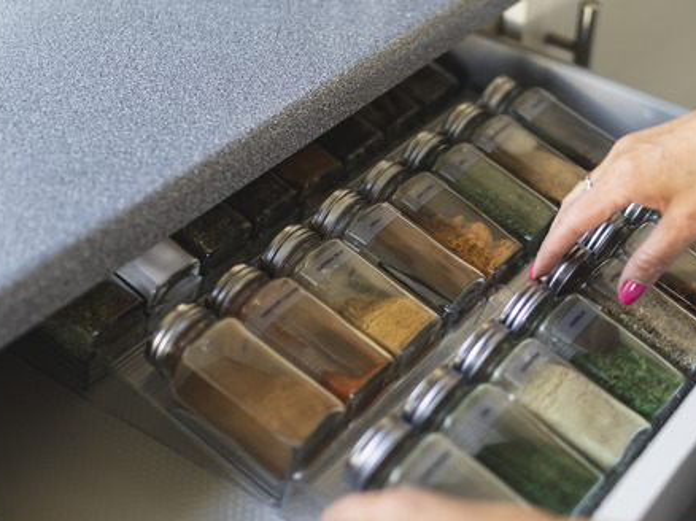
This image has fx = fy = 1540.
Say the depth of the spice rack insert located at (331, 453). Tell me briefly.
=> Estimated at 76.4 cm.
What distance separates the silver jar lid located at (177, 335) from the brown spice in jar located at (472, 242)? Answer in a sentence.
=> My estimate is 18.1 cm.
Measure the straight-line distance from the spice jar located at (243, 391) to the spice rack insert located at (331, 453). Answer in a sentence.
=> I get 5.3 cm.
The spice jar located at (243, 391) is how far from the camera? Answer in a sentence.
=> I'd say 75.1 cm.
